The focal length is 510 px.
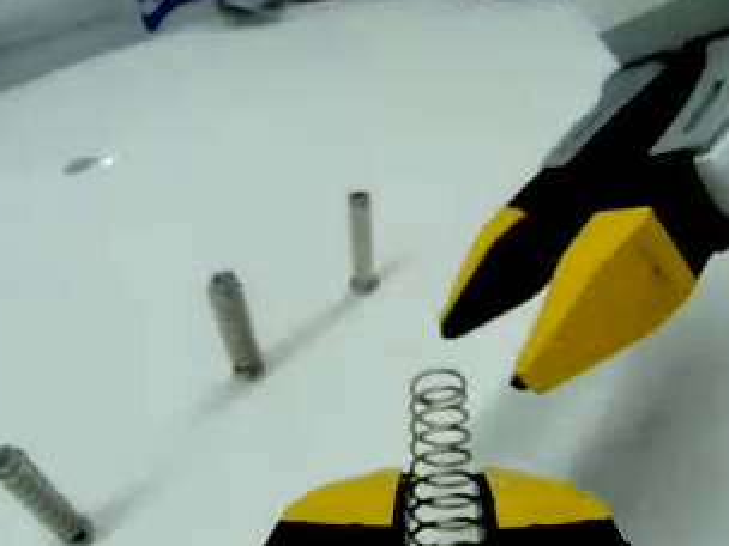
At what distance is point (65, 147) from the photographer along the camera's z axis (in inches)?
19.41

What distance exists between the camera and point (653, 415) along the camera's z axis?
20.1 centimetres

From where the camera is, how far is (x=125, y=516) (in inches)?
7.00

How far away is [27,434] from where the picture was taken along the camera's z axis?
0.674ft

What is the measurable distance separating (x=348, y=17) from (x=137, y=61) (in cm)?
45.6

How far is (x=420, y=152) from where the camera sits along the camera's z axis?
0.427 metres

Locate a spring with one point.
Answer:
(442, 439)

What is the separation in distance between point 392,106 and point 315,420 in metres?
0.391

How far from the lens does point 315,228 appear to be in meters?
0.337

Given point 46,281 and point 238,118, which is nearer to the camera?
point 46,281

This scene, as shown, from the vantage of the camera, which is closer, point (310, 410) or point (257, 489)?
point (257, 489)

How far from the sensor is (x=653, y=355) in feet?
0.750

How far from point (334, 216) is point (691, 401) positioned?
0.251m

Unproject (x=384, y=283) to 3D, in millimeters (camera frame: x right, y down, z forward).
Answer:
(11, 6, 290)

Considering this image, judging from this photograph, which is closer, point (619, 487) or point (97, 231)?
point (619, 487)

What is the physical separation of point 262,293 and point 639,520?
0.731 feet

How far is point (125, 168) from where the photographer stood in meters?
0.433

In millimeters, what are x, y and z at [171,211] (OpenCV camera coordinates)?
(-147, -44, 365)
